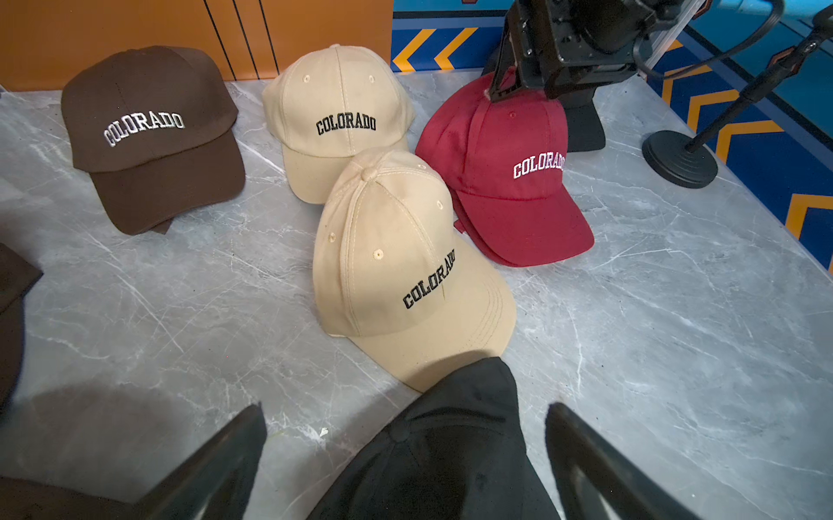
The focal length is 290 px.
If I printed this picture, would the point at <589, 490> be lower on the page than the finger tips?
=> yes
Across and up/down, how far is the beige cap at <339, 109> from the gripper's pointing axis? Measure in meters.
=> 0.085 m to the left; 0.075 m up
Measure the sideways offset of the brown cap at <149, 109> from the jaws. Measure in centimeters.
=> 28.7 cm to the left
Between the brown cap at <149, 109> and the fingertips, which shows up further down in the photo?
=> the fingertips
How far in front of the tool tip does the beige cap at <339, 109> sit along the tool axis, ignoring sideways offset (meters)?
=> approx. 0.342 m
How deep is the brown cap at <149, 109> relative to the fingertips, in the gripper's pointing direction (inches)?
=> approx. 11.6 in
